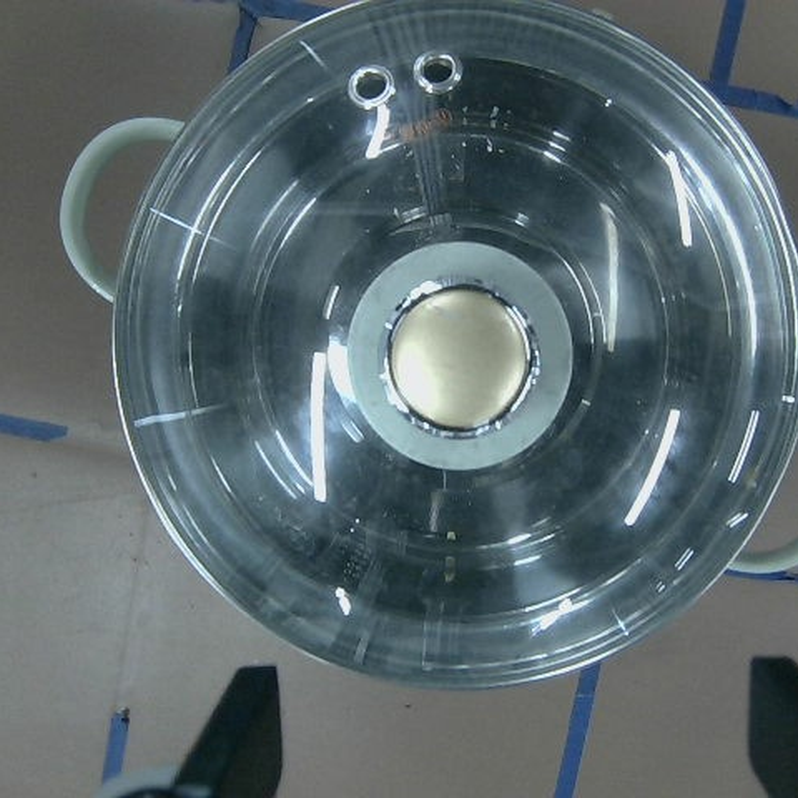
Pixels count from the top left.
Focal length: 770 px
> Is the lid at <461, 315> less than 200 millimeters from the gripper's fingertips? Return JSON.
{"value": true}
